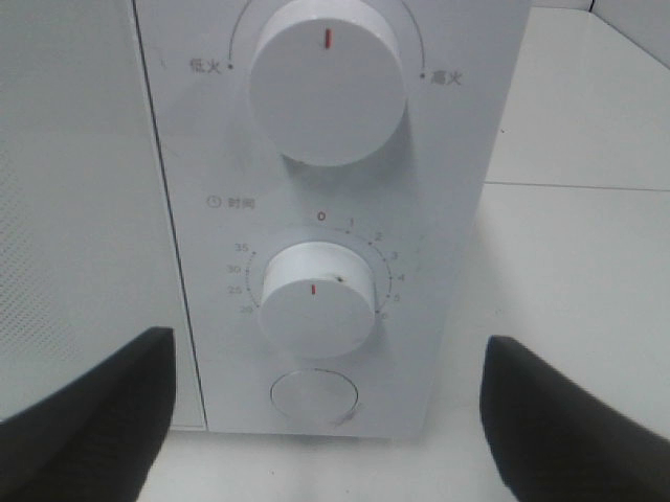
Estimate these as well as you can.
In this image, which is closer: the point at 458,405 or the power knob at pixel 327,78?
=> The power knob at pixel 327,78.
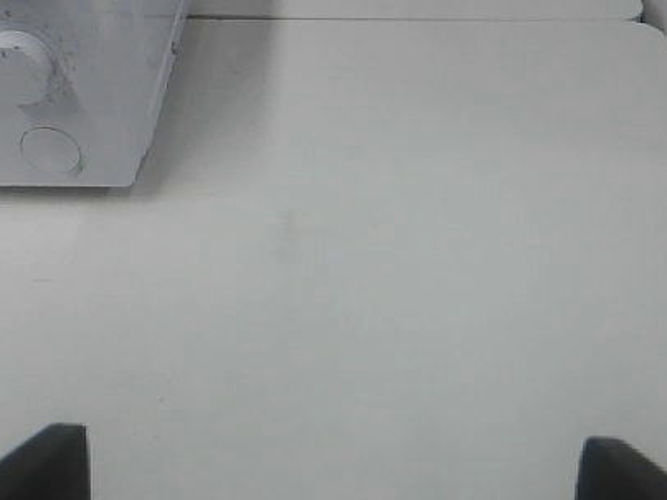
In this image, which is closer: the point at 322,190 or the point at 10,423?
=> The point at 10,423.
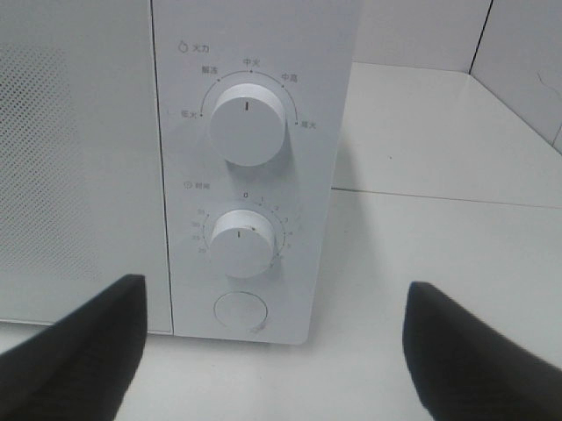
In this image, which is closer: the point at 369,336 or the round button at pixel 241,310?
=> The round button at pixel 241,310.
